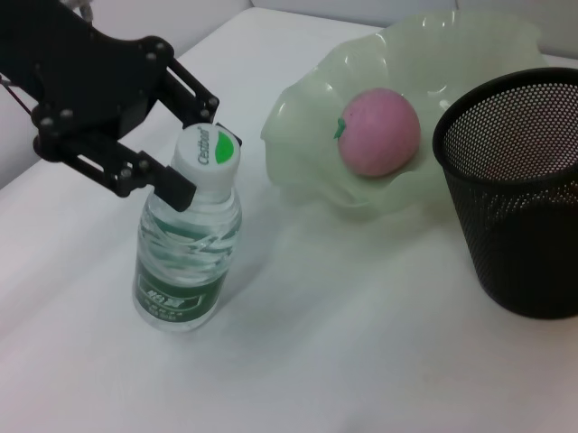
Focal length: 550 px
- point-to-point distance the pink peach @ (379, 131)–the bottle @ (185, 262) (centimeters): 16.9
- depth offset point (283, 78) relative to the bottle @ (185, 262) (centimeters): 30.5
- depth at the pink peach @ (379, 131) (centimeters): 39.1
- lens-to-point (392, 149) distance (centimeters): 39.5
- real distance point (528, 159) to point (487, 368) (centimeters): 11.9
